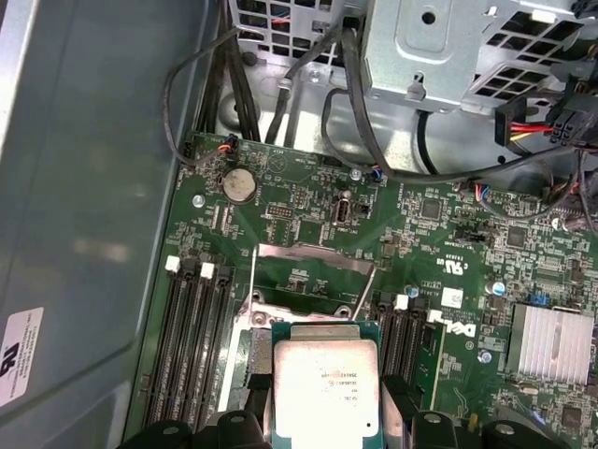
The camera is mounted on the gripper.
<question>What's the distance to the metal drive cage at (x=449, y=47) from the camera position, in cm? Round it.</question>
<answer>16 centimetres</answer>
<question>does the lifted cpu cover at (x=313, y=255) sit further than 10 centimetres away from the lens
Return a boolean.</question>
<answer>True</answer>
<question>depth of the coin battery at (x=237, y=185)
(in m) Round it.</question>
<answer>0.23 metres</answer>
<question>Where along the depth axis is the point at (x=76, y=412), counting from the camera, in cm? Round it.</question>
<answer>16 centimetres</answer>
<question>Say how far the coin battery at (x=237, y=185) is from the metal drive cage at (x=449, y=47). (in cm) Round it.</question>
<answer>13 centimetres</answer>
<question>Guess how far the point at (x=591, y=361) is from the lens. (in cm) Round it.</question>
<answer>23 centimetres</answer>
